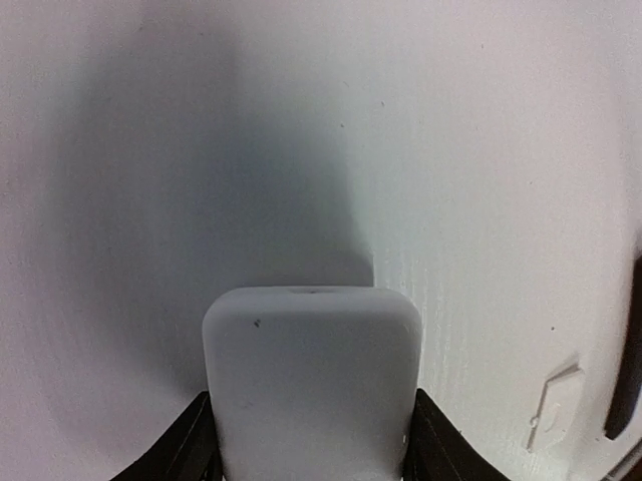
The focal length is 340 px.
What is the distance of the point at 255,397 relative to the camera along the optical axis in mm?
74

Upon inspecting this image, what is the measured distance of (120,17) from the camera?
0.081 metres

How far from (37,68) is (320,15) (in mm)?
94

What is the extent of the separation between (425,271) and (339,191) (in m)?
0.041

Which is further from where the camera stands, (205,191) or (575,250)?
(575,250)

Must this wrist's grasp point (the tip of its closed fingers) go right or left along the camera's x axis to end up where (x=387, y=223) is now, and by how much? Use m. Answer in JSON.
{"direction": "right", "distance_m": 0.024}

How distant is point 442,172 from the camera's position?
0.111 metres

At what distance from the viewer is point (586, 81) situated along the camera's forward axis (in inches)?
5.14

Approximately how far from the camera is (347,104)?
10.1 cm

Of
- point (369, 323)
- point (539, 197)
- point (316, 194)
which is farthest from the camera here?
point (539, 197)

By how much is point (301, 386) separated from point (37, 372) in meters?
0.091

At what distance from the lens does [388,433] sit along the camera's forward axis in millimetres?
76

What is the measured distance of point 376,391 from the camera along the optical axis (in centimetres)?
7.5

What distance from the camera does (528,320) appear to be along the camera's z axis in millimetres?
129

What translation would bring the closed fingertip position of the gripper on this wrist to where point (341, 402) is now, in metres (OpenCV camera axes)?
(0.007, -0.013, -0.018)

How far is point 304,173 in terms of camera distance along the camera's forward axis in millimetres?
100

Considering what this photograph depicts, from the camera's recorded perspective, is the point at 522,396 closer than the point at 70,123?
No

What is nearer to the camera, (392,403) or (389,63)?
(392,403)

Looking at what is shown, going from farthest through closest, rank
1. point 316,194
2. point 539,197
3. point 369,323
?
point 539,197 > point 316,194 > point 369,323

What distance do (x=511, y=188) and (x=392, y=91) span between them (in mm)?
62

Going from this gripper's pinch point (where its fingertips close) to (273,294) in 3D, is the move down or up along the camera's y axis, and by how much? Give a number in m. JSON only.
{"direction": "up", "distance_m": 0.038}

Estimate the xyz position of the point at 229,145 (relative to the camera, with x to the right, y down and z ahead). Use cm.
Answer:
(-2.4, -2.5, 9.4)

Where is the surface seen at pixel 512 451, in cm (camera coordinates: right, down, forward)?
(11.1, 12.0, 14.0)

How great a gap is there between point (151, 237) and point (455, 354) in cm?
11.5

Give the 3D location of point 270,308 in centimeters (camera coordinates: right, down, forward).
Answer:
(-0.9, 1.7, 7.6)

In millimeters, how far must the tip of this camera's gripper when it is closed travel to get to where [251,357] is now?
34

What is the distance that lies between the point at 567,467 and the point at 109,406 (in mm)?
298
